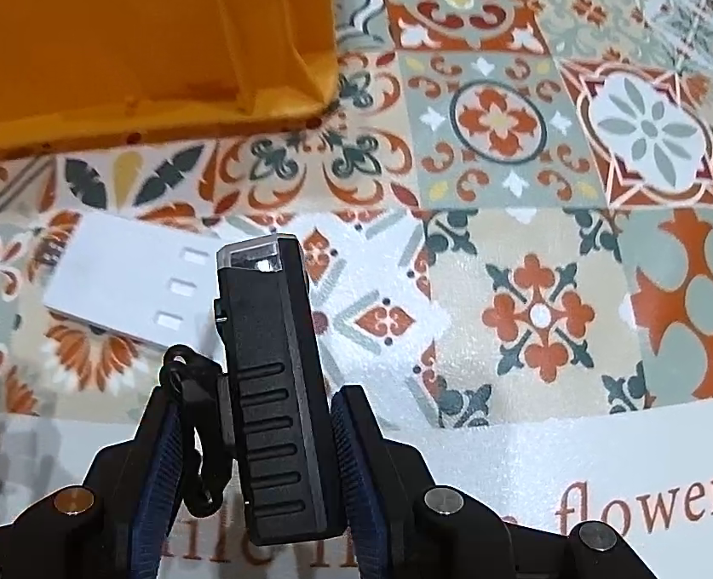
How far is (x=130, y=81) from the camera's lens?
0.715 ft

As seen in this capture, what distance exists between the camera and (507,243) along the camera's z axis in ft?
0.73

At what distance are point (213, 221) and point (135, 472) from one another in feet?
0.53

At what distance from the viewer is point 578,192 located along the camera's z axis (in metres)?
0.23

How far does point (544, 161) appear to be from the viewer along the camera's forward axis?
241mm

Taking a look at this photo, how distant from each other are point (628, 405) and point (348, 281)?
0.13 m

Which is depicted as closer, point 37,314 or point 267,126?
point 37,314

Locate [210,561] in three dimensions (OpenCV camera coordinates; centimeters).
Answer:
(-5.0, 10.2, 17.1)

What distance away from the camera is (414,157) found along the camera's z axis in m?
0.24

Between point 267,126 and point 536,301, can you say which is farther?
point 267,126

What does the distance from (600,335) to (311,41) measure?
0.603 feet

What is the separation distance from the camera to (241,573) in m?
0.17

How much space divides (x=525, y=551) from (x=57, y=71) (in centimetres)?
25.5

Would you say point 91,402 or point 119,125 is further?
point 119,125

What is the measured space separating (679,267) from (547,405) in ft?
0.33

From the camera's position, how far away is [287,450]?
0.10 meters

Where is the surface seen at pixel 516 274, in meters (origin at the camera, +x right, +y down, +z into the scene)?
(0.069, -0.006, 0.218)

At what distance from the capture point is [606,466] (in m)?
0.19

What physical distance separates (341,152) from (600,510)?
0.19m

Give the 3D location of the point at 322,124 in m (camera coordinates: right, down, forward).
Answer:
(-0.015, -0.080, 0.246)

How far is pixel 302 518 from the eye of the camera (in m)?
0.10
